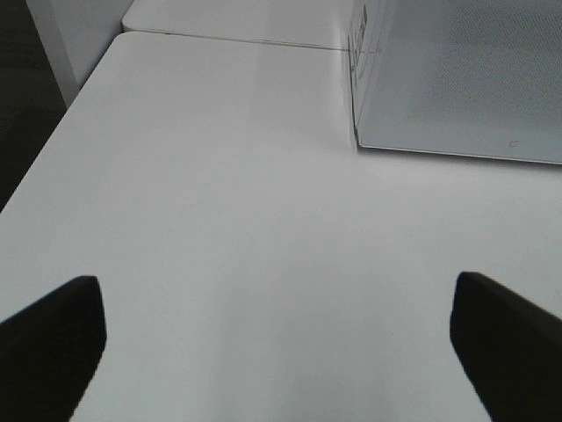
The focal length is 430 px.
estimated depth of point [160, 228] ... 39.5 cm
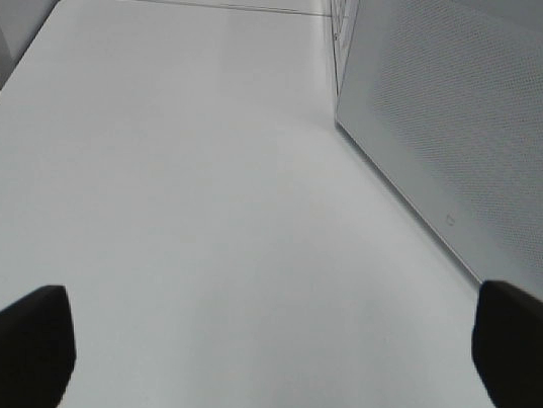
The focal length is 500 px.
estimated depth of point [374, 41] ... 40.1 cm
